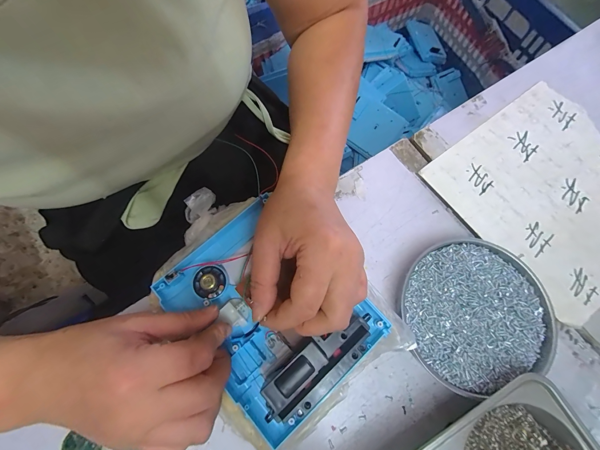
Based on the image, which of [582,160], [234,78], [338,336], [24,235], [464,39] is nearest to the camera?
[338,336]

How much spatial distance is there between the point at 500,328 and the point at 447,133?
8.54 inches

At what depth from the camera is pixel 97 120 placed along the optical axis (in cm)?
17.7

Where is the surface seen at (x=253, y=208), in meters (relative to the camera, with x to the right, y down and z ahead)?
(-0.045, -0.016, 0.265)

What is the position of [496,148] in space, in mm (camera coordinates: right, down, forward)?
(231, -90, 327)

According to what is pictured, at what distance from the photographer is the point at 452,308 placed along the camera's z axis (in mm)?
263

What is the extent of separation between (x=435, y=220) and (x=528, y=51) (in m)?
0.897

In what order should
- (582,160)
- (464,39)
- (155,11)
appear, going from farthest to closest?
1. (464,39)
2. (582,160)
3. (155,11)

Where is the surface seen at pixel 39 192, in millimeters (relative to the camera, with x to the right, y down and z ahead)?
(-190, -24, 204)

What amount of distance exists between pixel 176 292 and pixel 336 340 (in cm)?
14.4

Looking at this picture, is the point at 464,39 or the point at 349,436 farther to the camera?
the point at 464,39

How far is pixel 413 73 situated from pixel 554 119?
2.443ft

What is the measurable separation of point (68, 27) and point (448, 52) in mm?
1277

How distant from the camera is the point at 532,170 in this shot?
31.6 centimetres

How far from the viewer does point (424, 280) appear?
0.271 m

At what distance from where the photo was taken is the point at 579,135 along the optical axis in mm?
334

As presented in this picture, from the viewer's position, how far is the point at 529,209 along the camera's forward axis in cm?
30.1

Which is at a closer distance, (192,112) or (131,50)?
(131,50)

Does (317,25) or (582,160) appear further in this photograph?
(582,160)

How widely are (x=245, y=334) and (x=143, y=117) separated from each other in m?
0.188

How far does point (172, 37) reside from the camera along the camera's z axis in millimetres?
177

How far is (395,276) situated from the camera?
0.285 metres

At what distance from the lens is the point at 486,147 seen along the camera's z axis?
32.6 cm
